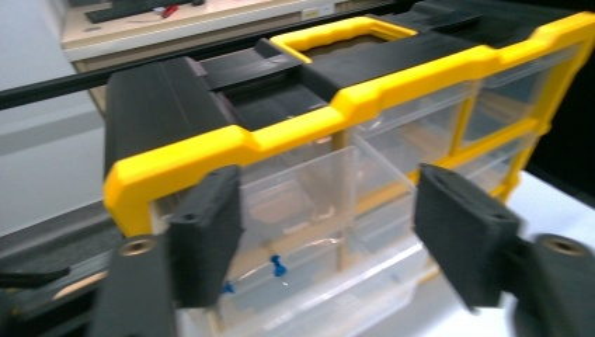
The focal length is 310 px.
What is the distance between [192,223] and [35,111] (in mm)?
1428

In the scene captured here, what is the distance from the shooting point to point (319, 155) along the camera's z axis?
19.1 centimetres

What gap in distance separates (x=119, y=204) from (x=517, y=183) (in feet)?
1.382

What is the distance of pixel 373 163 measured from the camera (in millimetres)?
171

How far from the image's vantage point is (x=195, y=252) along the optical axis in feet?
0.241

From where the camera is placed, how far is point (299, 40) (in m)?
0.274

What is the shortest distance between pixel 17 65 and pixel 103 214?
2.300 ft

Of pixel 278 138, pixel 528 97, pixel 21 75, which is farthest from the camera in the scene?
pixel 21 75

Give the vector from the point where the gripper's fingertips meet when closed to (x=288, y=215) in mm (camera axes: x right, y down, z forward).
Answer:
(-16, 23, 82)

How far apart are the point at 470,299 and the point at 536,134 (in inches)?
13.19

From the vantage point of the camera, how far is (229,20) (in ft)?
3.956

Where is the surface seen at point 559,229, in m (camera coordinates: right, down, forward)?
(0.392, 0.092, 0.454)

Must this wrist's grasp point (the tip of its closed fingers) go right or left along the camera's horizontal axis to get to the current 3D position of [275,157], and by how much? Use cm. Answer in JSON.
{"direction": "left", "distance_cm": 2.3}

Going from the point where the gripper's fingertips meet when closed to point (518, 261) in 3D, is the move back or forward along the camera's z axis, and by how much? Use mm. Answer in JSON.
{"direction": "back", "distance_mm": 48}

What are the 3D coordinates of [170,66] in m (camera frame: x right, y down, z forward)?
(-0.100, -0.080, 0.237)

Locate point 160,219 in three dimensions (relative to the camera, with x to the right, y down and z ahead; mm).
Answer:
(-66, 25, 145)

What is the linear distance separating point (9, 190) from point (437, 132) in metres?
1.616

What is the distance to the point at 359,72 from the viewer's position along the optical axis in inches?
7.85

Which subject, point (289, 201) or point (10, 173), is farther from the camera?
point (10, 173)

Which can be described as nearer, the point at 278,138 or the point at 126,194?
the point at 126,194

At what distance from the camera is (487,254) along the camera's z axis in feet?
0.226

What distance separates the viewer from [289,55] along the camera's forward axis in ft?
0.769

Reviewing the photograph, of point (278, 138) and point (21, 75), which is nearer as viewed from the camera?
point (278, 138)

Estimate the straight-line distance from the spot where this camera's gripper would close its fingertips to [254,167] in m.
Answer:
0.069

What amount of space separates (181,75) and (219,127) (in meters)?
0.088

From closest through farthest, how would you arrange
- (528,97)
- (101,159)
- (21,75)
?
(528,97) < (21,75) < (101,159)

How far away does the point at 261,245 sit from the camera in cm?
20.6
